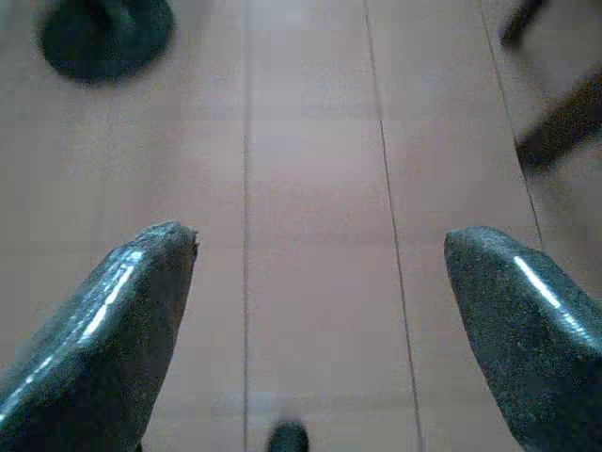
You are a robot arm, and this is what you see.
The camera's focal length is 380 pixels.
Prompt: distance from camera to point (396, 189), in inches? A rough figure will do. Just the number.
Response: 31

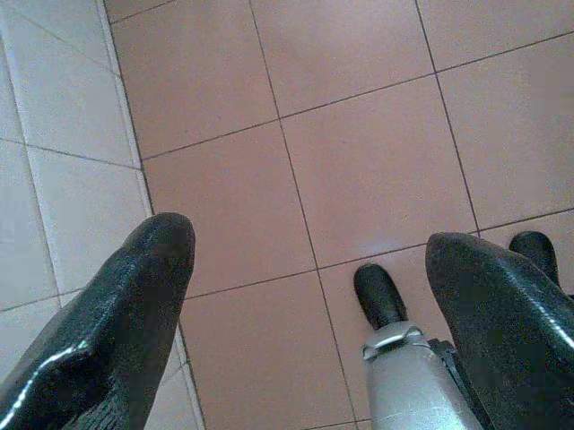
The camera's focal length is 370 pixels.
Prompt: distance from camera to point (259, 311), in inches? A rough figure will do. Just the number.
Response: 28

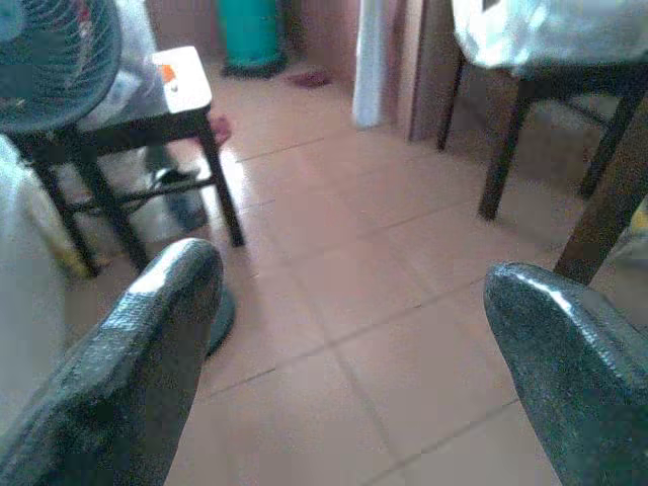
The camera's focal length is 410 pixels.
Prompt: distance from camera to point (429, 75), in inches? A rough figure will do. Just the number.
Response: 53

